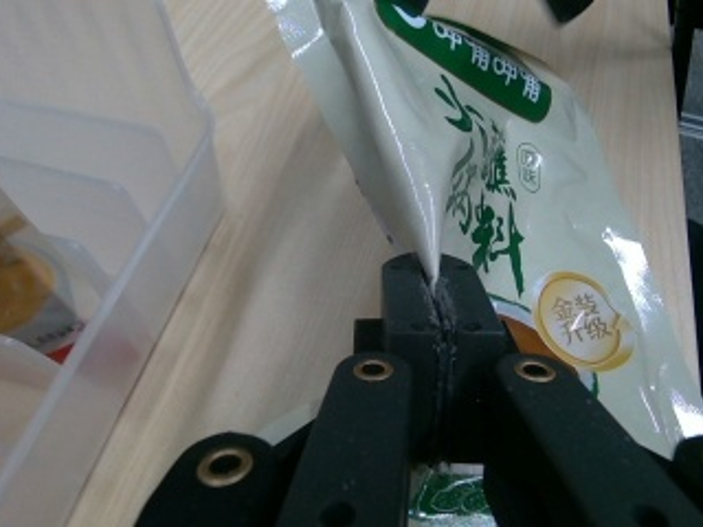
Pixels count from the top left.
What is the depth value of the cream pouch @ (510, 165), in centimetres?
15.3 centimetres
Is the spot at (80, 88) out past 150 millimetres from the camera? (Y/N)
Y
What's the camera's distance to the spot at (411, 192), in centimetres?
9.7 centimetres
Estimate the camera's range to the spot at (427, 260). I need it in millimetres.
97 millimetres
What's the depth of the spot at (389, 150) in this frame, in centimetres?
9.7 centimetres
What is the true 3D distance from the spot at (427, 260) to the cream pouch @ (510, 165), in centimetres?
7.4 centimetres
